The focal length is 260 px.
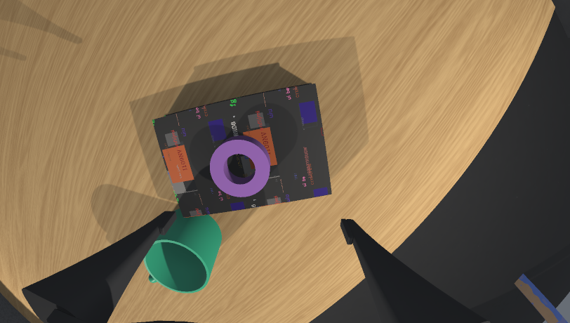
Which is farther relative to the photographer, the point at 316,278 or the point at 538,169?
the point at 538,169

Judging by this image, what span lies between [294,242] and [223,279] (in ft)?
0.427

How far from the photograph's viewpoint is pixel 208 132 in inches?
10.16

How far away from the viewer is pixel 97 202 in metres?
0.318

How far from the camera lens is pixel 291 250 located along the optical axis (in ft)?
1.125

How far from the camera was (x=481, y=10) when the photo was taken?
241 millimetres

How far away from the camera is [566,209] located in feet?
3.753

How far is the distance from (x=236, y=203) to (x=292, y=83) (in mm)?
148

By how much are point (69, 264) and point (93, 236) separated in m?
0.140

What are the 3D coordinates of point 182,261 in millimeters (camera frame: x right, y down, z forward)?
(-143, 139, 322)

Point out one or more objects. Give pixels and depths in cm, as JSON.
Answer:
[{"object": "book", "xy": [257, 119], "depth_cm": 25.5}, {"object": "mug", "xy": [180, 260], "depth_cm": 32.1}]

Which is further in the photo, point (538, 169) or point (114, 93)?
point (538, 169)

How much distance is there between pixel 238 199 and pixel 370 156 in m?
0.164

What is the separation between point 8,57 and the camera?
0.235 m

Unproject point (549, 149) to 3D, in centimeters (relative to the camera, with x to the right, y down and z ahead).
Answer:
(163.0, -7.7, 98.6)

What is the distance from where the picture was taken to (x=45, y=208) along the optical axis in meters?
0.323

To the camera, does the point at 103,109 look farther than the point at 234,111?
Yes

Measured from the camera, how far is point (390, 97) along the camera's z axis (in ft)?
0.922
